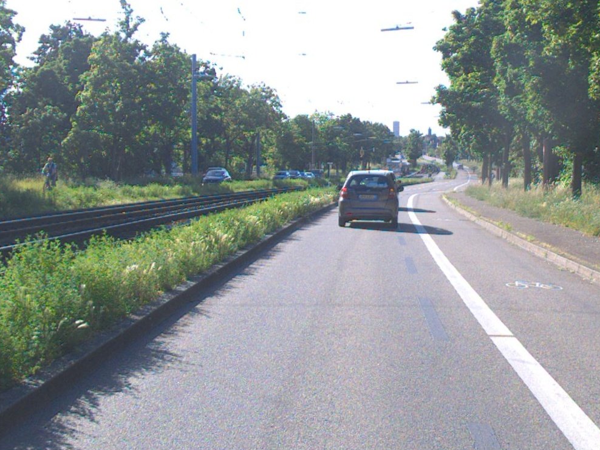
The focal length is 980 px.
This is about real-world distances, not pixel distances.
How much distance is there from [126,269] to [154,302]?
1224 millimetres

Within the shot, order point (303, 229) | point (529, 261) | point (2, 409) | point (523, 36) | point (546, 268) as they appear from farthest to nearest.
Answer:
point (523, 36) → point (303, 229) → point (529, 261) → point (546, 268) → point (2, 409)

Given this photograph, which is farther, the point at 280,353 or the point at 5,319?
the point at 280,353

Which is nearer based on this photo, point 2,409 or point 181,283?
point 2,409

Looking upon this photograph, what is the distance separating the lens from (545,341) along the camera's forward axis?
8887 millimetres

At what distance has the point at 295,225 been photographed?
84.1 feet

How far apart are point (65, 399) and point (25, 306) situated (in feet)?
2.92

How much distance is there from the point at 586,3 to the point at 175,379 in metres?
14.4

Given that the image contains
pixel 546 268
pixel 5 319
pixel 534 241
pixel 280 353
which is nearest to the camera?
pixel 5 319

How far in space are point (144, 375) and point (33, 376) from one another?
0.93m

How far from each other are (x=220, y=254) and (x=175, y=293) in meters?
3.75

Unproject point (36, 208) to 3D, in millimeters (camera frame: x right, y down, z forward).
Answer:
(-7709, -491, 29652)

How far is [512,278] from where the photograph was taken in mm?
14413

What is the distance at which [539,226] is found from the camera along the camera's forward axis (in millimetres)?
26149

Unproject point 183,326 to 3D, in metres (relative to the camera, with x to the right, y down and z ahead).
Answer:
(-1.12, 0.93, 9.66)

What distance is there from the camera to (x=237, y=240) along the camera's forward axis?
17192 mm

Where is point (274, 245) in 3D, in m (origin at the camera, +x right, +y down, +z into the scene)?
(-0.51, 0.39, 19.98)

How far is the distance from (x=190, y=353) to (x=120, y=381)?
1090mm

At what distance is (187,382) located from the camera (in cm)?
711

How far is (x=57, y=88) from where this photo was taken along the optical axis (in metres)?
78.3

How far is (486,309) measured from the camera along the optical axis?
428 inches

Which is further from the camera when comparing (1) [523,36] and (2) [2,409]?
(1) [523,36]

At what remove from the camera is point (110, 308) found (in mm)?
8949
